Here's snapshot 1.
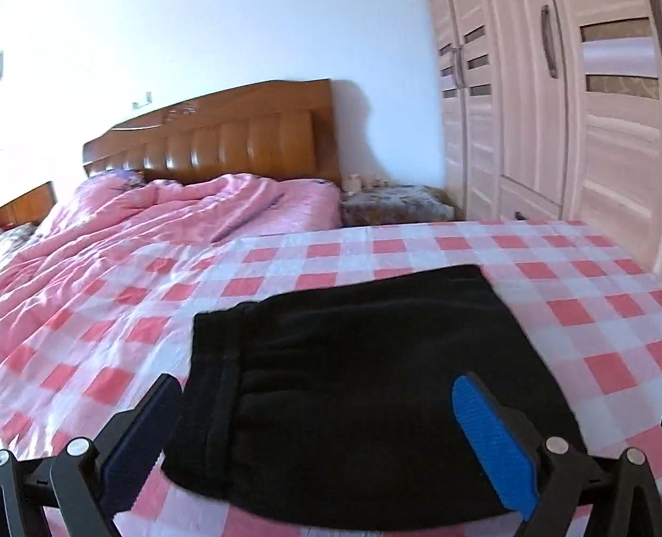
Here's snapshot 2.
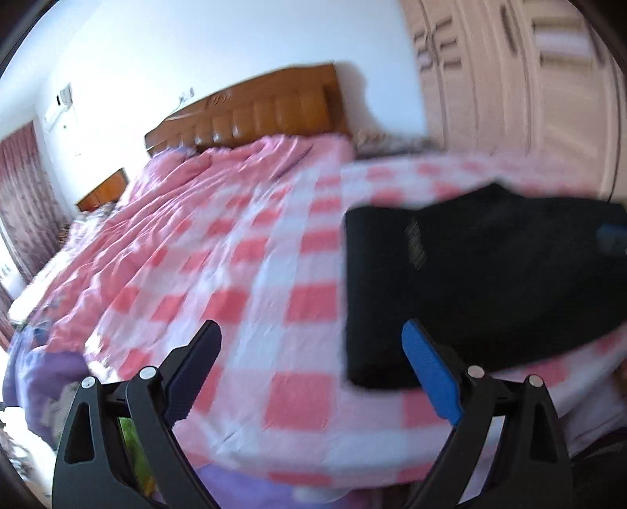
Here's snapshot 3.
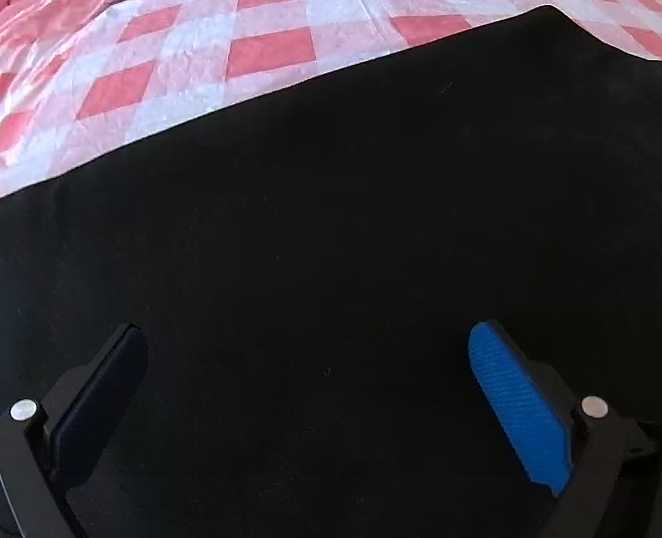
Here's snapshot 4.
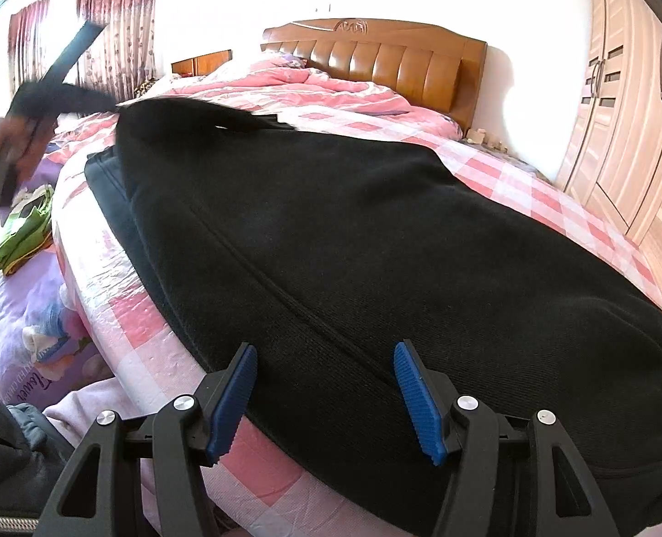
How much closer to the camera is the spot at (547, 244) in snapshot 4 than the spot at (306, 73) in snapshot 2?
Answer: 1120 mm
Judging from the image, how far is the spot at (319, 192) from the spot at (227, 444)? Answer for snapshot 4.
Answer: 192 mm
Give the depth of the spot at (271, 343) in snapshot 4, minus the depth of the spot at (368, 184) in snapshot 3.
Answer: -20 mm
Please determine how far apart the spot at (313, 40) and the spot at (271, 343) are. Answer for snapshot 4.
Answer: 2192 mm
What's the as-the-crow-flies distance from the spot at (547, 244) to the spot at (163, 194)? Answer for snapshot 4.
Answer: 330 mm
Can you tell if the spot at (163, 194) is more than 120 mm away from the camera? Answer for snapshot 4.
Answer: Yes
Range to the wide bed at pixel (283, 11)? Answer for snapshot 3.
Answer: 245 mm
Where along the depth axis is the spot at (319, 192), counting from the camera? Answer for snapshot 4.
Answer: 222 mm
